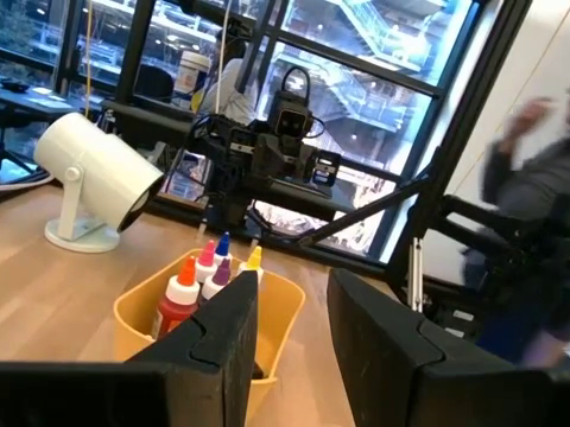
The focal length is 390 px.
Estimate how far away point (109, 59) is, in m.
2.952
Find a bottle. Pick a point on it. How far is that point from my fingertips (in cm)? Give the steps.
Where the fingertips would meet: at (295, 284), depth ~ 11.0 cm
Bottle: at (215, 279), depth ~ 35.7 cm
Forward = object depth - fingertip depth = 35.7 - 11.0 = 24.7 cm
Right of the fingertips ~ -5.1 cm
Down from the fingertips ~ 3.9 cm
Distance = sqrt(forward**2 + right**2 + down**2) = sqrt(24.7**2 + (-5.1)**2 + 3.9**2) = 25.5 cm
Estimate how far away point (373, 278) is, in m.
0.818
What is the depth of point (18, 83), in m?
2.109
